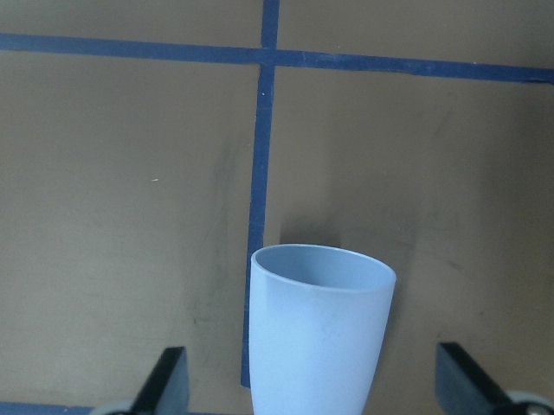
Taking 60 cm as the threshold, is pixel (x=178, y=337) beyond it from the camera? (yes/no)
no
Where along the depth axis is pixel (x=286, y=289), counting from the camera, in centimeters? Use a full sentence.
The distance between the lens and pixel (x=286, y=289) is 19.1 cm.
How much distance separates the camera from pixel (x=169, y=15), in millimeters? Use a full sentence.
The distance between the lens and pixel (x=169, y=15) is 245 mm.
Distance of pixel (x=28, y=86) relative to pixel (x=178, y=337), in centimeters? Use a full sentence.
In the real scene, pixel (x=178, y=337) and pixel (x=28, y=86) are separated by 18.4 cm, point to point.
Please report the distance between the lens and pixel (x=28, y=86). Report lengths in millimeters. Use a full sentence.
The camera sees pixel (x=28, y=86) at a depth of 248 mm.
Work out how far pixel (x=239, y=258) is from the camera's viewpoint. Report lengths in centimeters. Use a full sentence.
From where the picture was taken, pixel (x=239, y=258) is about 25.8 cm away.
